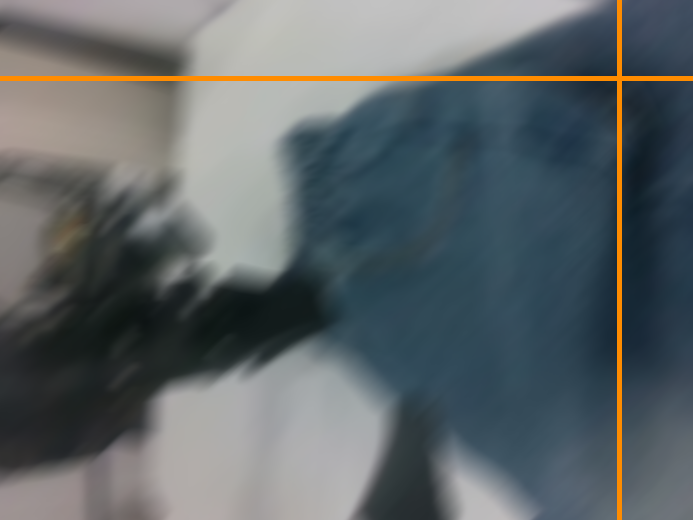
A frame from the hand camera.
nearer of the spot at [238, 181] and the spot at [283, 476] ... the spot at [283, 476]
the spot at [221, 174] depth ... 68 cm
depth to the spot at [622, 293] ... 24 cm
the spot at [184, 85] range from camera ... 83 cm
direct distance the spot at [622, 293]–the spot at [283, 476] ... 33 cm
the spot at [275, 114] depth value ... 57 cm
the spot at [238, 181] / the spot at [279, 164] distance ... 10 cm
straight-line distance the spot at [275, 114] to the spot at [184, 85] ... 31 cm
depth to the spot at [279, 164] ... 55 cm
